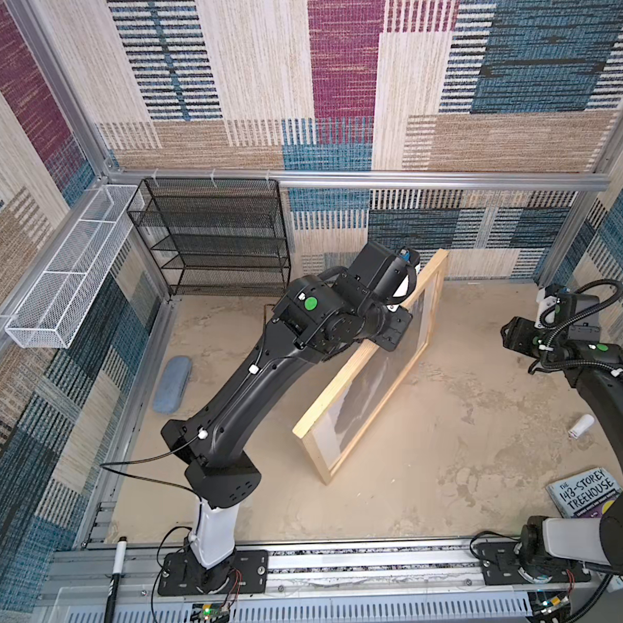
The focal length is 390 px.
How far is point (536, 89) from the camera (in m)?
0.839
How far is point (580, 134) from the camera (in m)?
0.918
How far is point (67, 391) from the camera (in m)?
0.820
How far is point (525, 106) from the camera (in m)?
0.863
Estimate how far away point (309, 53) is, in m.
0.767
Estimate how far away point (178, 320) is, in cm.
116.7
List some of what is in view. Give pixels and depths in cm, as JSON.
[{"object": "white wire mesh basket", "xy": [51, 310], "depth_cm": 72.0}, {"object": "blue grey glasses case", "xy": [173, 382], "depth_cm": 98.3}]
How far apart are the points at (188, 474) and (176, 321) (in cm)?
81.2
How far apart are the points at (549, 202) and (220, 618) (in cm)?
122.5
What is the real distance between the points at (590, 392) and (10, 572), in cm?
98.1
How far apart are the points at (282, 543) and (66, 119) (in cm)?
106.0
